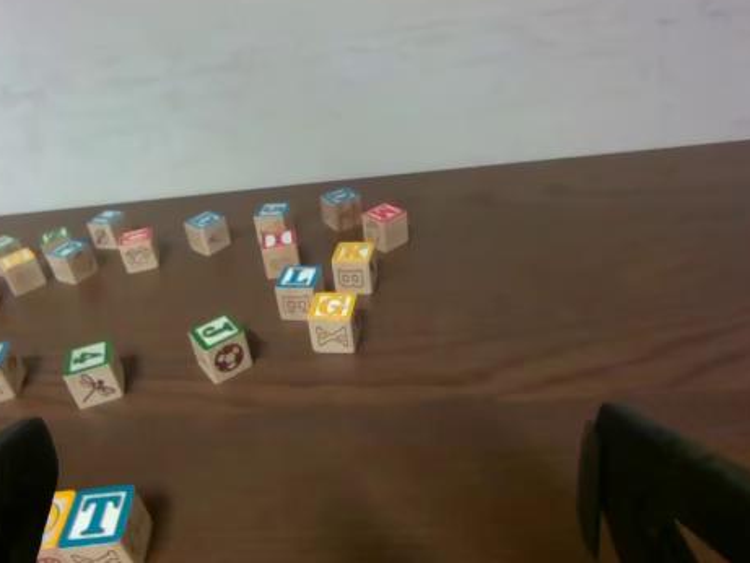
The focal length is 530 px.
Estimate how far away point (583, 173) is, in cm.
54.2
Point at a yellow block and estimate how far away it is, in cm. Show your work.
Pixel: (332, 308)
Opposite edges: (311, 306), (355, 306)
Apparent size = 355 - 311 = 44 px
Real size: about 3.0 cm
Distance = focal length * real size / apparent size = 530 * 3.0 / 44 = 36.1 cm
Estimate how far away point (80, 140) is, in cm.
61.6
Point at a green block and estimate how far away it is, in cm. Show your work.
Pixel: (223, 327)
Opposite edges: (197, 341), (235, 322)
Apparent size = sqrt((235 - 197)^2 + (341 - 322)^2) = 42 px
Real size: about 2.8 cm
Distance = focal length * real size / apparent size = 530 * 2.8 / 42 = 35.3 cm
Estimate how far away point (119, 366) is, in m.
0.363
